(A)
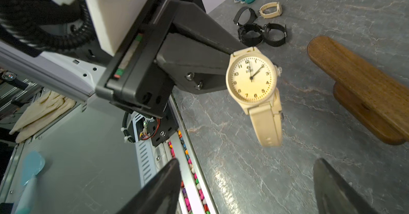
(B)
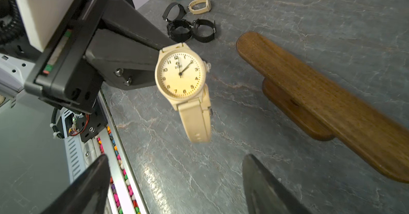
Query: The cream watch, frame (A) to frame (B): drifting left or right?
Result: left
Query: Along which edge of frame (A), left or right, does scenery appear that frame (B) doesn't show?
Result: left
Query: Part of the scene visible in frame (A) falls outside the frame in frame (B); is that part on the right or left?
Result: left
